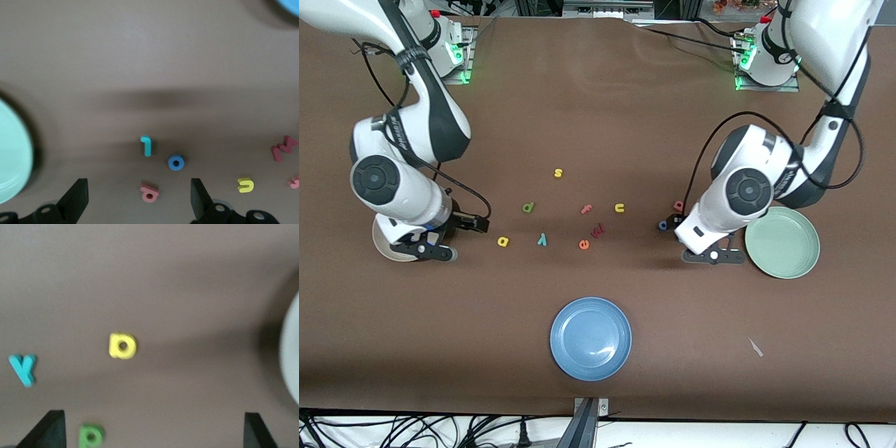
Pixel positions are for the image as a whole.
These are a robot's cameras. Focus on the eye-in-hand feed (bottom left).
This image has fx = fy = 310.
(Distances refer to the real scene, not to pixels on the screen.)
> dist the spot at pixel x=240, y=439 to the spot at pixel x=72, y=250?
26.6 cm
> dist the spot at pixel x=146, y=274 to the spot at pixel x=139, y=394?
12.8 cm
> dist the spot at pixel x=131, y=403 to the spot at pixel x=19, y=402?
12.0 cm
